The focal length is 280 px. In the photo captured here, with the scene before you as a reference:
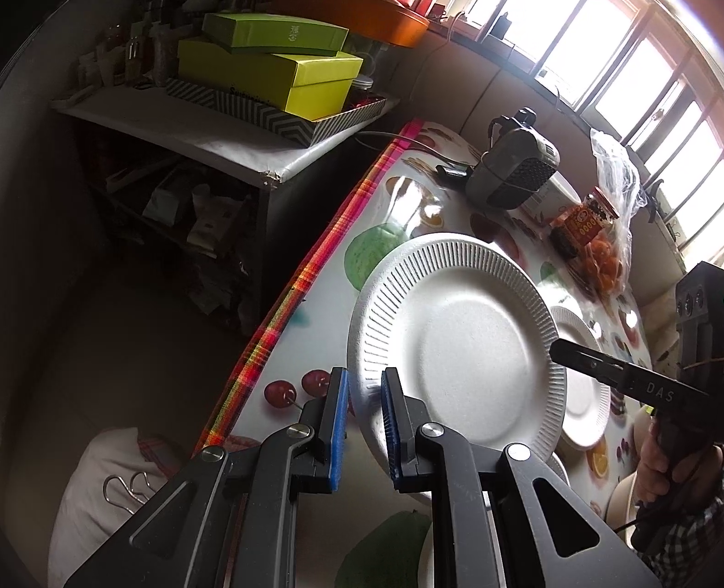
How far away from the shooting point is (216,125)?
285 millimetres

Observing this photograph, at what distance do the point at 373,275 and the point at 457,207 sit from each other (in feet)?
0.78

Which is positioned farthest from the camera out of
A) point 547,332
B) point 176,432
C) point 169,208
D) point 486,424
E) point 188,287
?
point 188,287

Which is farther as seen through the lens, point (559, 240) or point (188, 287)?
point (188, 287)

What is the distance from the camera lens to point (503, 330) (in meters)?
0.18

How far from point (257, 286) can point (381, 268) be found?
372 millimetres

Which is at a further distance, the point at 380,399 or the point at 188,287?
the point at 188,287

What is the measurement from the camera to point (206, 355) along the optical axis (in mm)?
729

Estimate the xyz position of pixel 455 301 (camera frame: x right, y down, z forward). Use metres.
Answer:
(0.059, 0.005, 0.170)

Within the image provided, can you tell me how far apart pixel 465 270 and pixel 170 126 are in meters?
0.40

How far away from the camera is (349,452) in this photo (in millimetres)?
151

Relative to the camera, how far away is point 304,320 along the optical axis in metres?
0.19

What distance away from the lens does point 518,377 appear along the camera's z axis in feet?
0.55

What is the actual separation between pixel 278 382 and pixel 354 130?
38.8cm

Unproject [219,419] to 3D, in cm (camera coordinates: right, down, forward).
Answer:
(-8.3, 7.2, 13.8)

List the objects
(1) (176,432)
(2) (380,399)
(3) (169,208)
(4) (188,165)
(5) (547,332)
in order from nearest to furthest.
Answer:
1. (2) (380,399)
2. (5) (547,332)
3. (3) (169,208)
4. (4) (188,165)
5. (1) (176,432)

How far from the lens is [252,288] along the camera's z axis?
0.51 metres

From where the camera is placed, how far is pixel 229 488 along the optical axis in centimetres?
5.8

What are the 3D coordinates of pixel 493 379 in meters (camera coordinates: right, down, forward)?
(0.083, 0.053, 0.158)

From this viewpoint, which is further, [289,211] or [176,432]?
[176,432]

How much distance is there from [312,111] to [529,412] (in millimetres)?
413

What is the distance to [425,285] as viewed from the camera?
0.532 ft

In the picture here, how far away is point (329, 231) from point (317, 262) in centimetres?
3.8
